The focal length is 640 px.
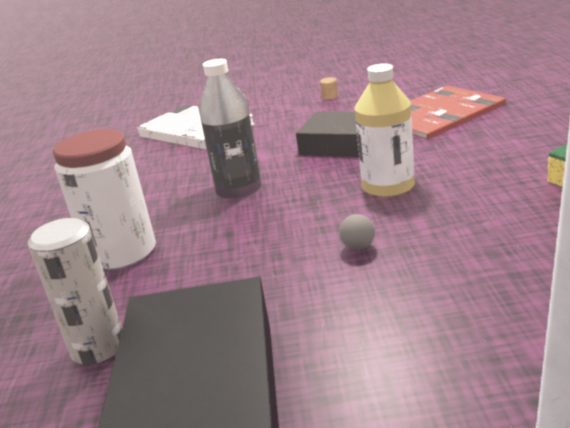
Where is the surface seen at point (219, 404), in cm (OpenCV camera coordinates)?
(-4.6, 13.4, 45.0)

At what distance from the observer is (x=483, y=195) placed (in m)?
0.789

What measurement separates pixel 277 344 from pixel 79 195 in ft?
0.926

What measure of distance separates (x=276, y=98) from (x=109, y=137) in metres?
0.569

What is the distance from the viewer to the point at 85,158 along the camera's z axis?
0.686m

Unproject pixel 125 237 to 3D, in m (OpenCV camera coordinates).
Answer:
(-0.182, 0.027, 0.735)

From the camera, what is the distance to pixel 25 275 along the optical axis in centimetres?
77.2

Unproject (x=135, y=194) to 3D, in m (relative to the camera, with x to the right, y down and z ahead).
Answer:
(-0.171, -0.022, 0.734)

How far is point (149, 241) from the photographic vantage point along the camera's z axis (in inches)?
30.16

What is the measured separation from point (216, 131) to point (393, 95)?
23.1 centimetres

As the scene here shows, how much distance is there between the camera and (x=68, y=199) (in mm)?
718

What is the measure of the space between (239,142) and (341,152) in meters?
0.178

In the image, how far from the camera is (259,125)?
112.4cm

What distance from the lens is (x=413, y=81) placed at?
122.2cm

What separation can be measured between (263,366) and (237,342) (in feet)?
0.123

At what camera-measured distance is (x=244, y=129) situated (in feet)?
2.773

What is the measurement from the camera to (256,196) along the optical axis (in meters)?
0.875
